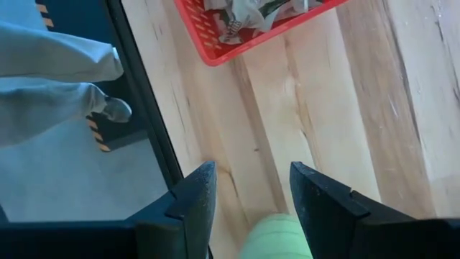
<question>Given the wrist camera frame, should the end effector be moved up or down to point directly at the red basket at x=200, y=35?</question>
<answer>up</answer>
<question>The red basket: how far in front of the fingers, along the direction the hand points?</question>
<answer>~0.084 m</answer>
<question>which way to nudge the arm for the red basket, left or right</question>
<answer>left</answer>
